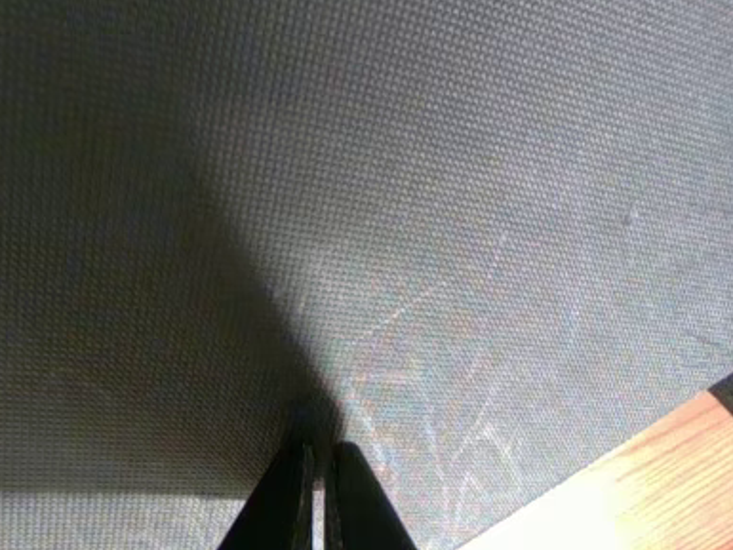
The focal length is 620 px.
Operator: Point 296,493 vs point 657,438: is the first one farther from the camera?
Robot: Nope.
